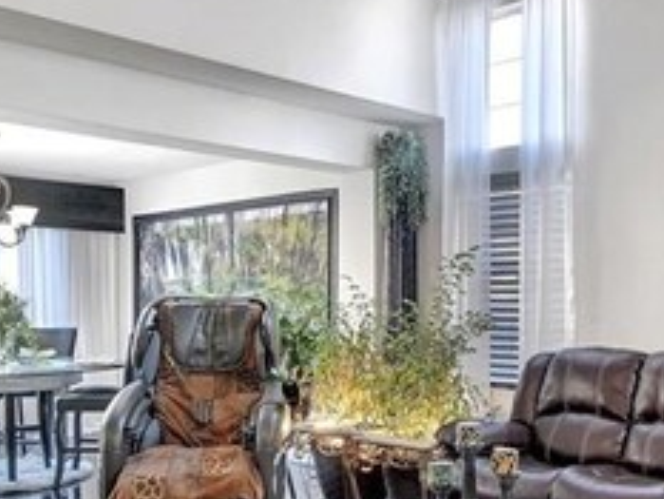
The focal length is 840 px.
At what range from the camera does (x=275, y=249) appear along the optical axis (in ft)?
23.3

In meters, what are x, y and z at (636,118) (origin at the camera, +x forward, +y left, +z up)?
(4.49, -1.71, 0.74)

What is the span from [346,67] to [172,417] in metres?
2.19

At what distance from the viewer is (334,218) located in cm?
647

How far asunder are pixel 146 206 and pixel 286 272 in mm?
2509

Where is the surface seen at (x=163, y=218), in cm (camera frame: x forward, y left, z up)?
(864, 154, 28)

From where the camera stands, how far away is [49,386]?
5.94 meters

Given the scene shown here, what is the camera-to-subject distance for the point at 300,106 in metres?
5.39

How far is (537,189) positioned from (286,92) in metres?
1.57

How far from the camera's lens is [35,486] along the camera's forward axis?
578 cm

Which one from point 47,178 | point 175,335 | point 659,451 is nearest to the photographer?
point 659,451

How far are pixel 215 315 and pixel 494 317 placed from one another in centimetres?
172

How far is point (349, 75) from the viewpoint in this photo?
16.4 feet

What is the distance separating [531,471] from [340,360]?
1.64 meters

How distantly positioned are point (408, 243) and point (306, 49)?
1497 mm

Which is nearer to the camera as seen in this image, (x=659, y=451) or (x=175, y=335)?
(x=659, y=451)

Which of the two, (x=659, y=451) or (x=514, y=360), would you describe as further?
(x=514, y=360)

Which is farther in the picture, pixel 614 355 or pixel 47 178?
pixel 47 178

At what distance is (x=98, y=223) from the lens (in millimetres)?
9004

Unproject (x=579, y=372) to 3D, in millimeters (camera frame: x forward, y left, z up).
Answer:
(4060, -1260, -622)

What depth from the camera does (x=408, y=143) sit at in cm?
558

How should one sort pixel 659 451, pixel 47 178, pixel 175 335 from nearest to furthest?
pixel 659 451, pixel 175 335, pixel 47 178

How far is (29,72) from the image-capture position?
4.49 meters
